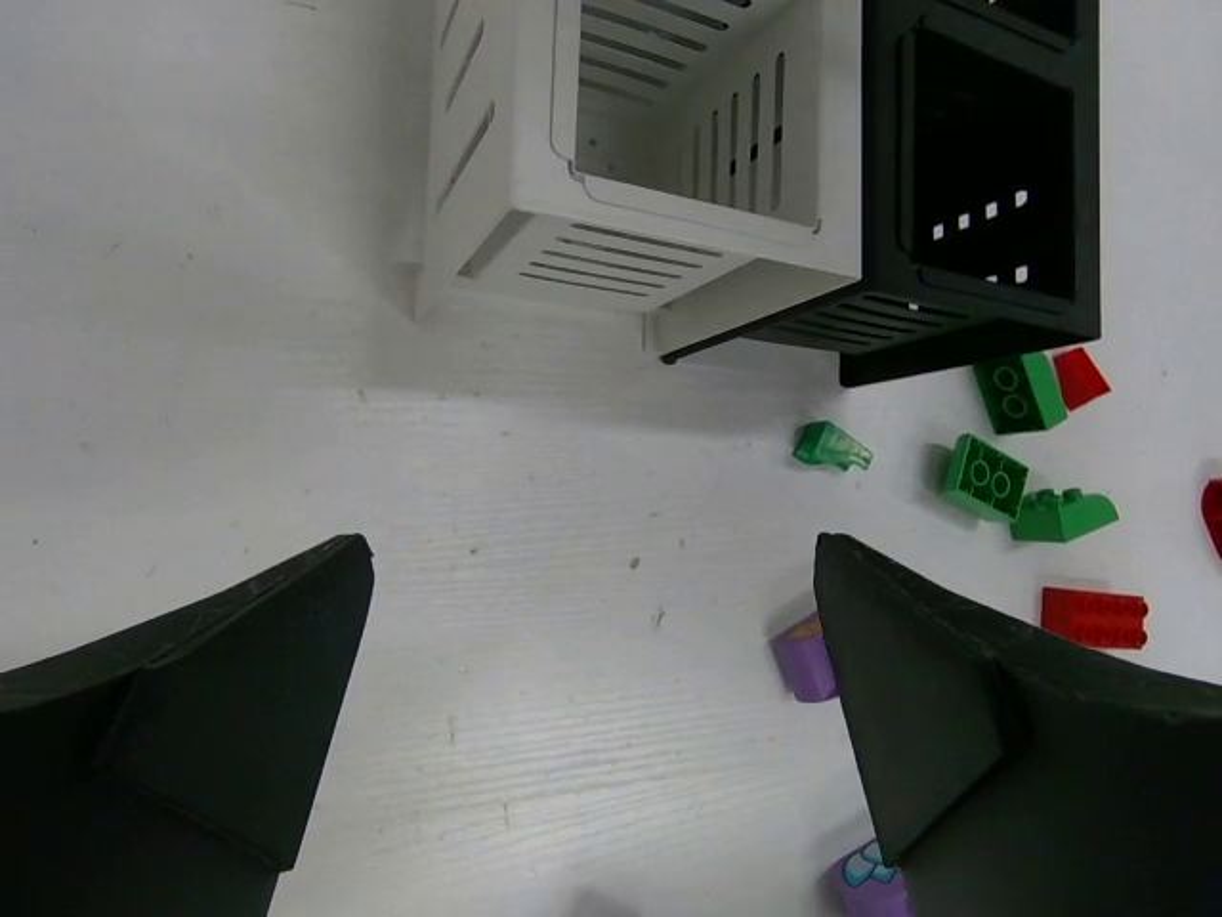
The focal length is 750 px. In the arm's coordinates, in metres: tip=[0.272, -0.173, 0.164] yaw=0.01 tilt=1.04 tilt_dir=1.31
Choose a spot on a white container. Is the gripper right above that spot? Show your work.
White container: pixel (573, 239)
Where the gripper would land: (440, 546)
Error right in the image ~ 0.022 m
Error up in the image ~ 0.093 m
Image right, in the arm's axes = (cos(yaw), sin(yaw)) = (cos(0.01), sin(0.01)) = (1.000, 0.010)
Image up, in the arm's axes = (-sin(yaw), cos(yaw)) = (-0.010, 1.000)
Move = error right * image right + error up * image up = 0.022 * (1.000, 0.010) + 0.093 * (-0.010, 1.000) = (0.021, 0.093) m
Target = tip + move = (0.272, -0.173) + (0.021, 0.093) = (0.293, -0.080) m
Length of the move = sqrt(0.021**2 + 0.093**2) = 0.095 m
Lined up (within 0.02 m)? 0.095 >= 0.02, so no
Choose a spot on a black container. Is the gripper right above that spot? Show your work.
Black container: pixel (995, 316)
Where the gripper would land: (440, 546)
Error right in the image ~ 0.152 m
Error up in the image ~ 0.072 m
Image right, in the arm's axes = (cos(yaw), sin(yaw)) = (cos(0.01), sin(0.01)) = (1.000, 0.010)
Image up, in the arm's axes = (-sin(yaw), cos(yaw)) = (-0.010, 1.000)
Move = error right * image right + error up * image up = 0.152 * (1.000, 0.010) + 0.072 * (-0.010, 1.000) = (0.151, 0.074) m
Target = tip + move = (0.272, -0.173) + (0.151, 0.074) = (0.423, -0.099) m
Length of the move = sqrt(0.151**2 + 0.074**2) = 0.168 m
Lined up (within 0.02 m)? 0.168 >= 0.02, so no
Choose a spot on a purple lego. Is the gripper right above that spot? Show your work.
Purple lego: pixel (804, 661)
Where the gripper would land: (440, 546)
Error right in the image ~ 0.163 m
Error up in the image ~ -0.055 m
Image right, in the arm's axes = (cos(yaw), sin(yaw)) = (cos(0.01), sin(0.01)) = (1.000, 0.010)
Image up, in the arm's axes = (-sin(yaw), cos(yaw)) = (-0.010, 1.000)
Move = error right * image right + error up * image up = 0.163 * (1.000, 0.010) + (-0.055) * (-0.010, 1.000) = (0.164, -0.053) m
Target = tip + move = (0.272, -0.173) + (0.164, -0.053) = (0.436, -0.226) m
Length of the move = sqrt(0.164**2 + (-0.053)**2) = 0.172 m
Lined up (within 0.02 m)? 0.172 >= 0.02, so no
